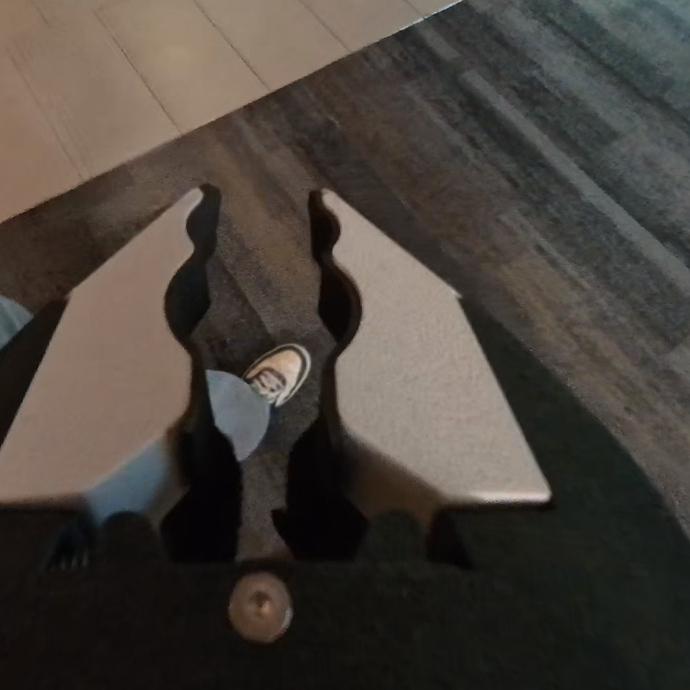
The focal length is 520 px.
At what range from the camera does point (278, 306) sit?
4.222 feet

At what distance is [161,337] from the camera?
0.275 ft

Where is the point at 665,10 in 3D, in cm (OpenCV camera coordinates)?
(108.9, -117.5, 178.8)

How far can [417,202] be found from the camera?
56.23 inches

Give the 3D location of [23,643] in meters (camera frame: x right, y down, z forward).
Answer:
(-0.030, 0.026, 0.049)

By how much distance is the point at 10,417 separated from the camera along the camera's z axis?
0.070m

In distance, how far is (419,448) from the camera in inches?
2.93

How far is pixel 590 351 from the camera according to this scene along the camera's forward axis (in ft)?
4.529

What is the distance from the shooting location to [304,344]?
1.270 meters

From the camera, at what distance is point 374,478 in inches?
2.91

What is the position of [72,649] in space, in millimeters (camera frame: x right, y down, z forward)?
(-25, 27, 50)

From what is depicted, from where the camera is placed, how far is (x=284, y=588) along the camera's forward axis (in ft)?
0.185
